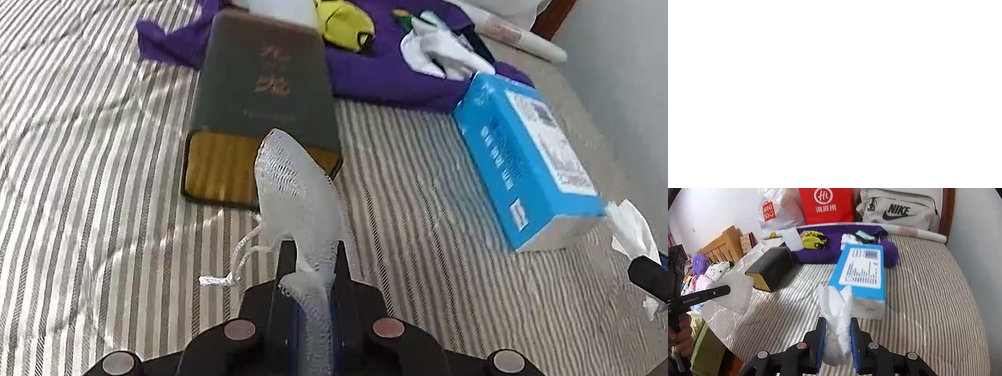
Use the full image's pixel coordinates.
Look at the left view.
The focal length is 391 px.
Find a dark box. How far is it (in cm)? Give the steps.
Position in the image: (263, 106)
Edge pixels: (193, 101), (338, 131)
Size in pixels = √((338 - 193)² + (131 - 101)²) = 148 px
Real size ≈ 7.7 cm
Distance = focal length · real size / size in pixels = 391 · 7.7 / 148 = 20.3 cm
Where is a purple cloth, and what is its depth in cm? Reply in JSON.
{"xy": [379, 67], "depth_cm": 31.3}
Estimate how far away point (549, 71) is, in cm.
58.8
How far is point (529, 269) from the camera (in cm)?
27.0
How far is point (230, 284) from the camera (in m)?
0.196
